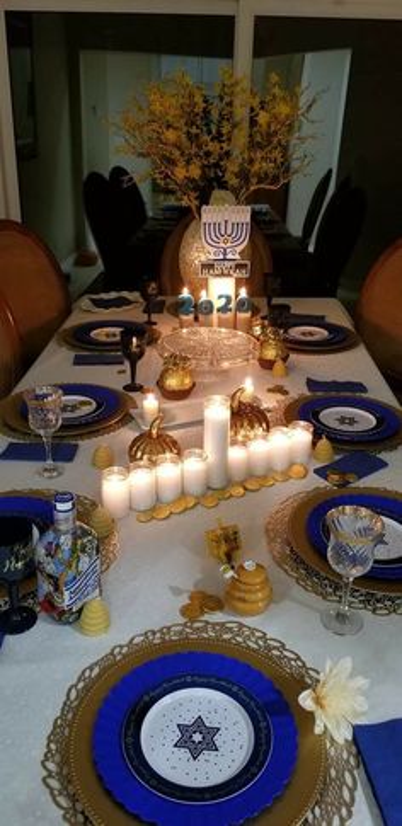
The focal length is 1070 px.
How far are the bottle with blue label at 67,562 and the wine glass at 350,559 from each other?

Straight line: 0.43 m.

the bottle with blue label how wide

My estimate is 0.10 m.

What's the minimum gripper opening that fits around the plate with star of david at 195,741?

That'd be about 0.28 m.

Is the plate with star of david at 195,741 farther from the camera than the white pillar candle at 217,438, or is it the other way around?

The more distant is the white pillar candle.

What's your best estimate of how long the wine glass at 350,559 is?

Estimated 0.20 m.

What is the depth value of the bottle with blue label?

1.63 m, roughly.

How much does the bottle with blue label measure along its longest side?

It's 0.20 m long.

